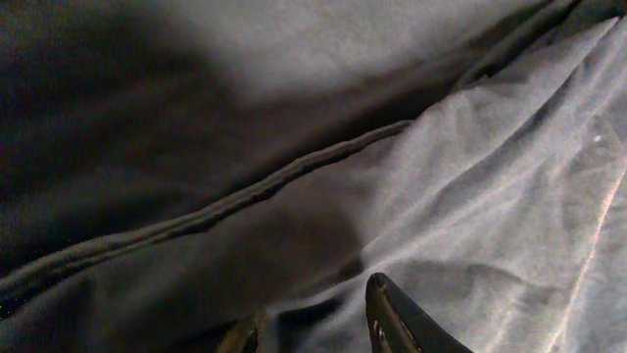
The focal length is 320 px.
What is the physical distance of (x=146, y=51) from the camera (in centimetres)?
8.5

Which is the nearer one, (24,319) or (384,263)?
(24,319)

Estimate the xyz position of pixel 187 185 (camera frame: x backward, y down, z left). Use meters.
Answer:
(-0.093, 0.003, 0.037)

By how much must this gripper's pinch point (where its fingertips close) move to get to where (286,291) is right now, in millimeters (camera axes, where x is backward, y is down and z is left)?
(-5, 2, 8)

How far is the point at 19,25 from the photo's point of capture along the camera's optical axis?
74mm

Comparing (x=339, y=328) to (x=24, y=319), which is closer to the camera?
(x=24, y=319)

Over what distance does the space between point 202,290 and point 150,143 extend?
44mm

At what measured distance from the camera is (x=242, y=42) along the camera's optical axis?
0.095 m

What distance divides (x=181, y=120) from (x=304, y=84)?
4.0 cm

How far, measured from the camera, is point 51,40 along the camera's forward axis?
2.99 inches

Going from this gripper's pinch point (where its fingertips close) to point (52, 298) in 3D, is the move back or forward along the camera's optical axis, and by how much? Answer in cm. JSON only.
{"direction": "back", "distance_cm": 2.1}

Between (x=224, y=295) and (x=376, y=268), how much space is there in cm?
5.5

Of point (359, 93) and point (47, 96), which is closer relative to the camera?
point (47, 96)

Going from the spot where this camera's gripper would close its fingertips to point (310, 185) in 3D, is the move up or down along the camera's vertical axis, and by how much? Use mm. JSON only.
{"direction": "up", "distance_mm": 31}

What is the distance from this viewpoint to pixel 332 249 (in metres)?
0.107

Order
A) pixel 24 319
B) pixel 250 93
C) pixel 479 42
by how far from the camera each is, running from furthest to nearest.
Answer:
pixel 479 42, pixel 250 93, pixel 24 319

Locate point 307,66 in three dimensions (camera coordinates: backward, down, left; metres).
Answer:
(-0.105, -0.037, 0.003)

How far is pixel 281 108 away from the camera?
0.343 feet

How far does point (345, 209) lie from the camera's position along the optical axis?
0.354ft

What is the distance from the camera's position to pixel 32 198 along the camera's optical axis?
2.96 inches

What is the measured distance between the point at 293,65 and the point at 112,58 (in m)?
0.051

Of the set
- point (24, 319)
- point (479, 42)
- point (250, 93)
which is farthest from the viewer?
point (479, 42)

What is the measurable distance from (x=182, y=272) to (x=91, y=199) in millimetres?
30

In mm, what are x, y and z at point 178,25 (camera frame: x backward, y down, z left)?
(-87, -42, 38)

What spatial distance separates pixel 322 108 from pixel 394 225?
50 mm

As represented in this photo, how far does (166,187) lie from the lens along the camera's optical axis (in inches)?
3.55

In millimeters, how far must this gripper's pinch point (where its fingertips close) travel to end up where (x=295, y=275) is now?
8
